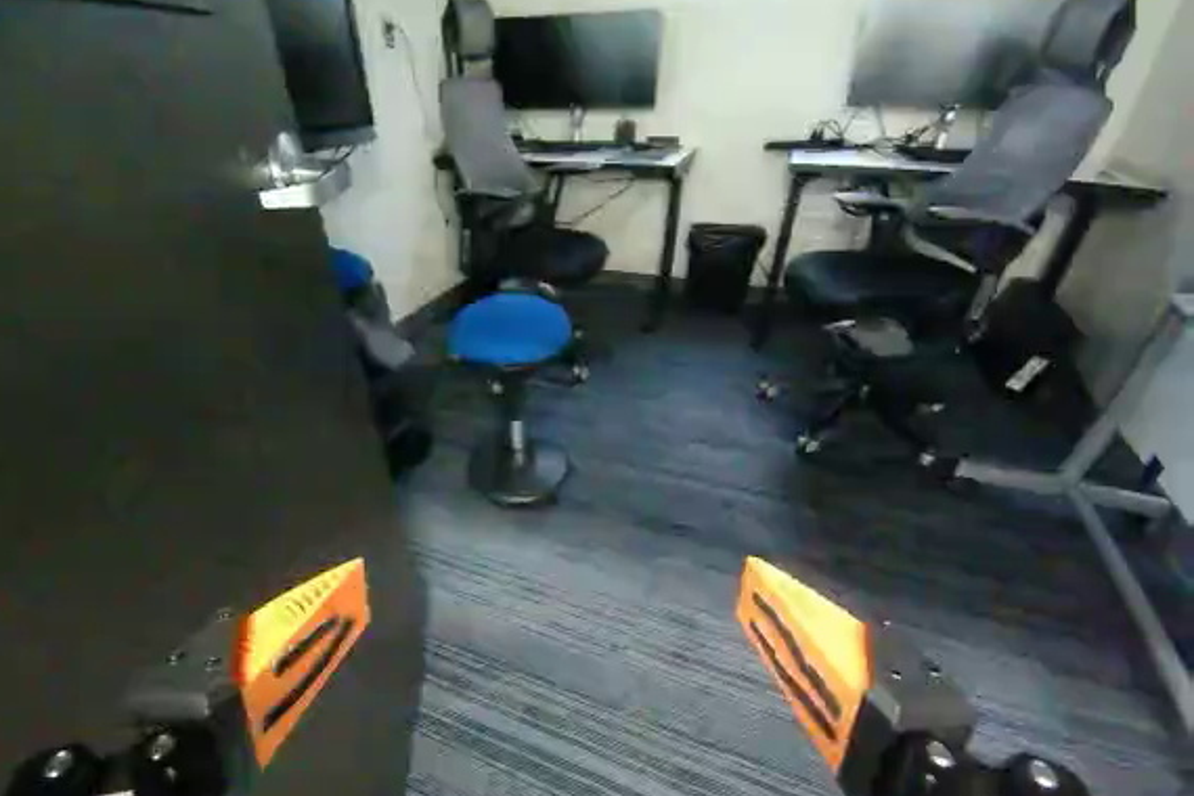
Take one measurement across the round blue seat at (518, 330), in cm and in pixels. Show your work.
True size: about 31.2 cm
Endpoints: (451, 330), (572, 330)
Size in pixels = 572 - 451 = 121 px
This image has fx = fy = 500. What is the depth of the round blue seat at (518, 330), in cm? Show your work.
Distance from the camera = focal length * true size / size in pixels = 500 * 31.2 / 121 = 128.9 cm
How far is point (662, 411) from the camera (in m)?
1.958
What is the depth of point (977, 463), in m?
1.536
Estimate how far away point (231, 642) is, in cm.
13.0
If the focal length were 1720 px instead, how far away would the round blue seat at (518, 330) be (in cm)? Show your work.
Distance from the camera = focal length * true size / size in pixels = 1720 * 31.2 / 121 = 443.5 cm
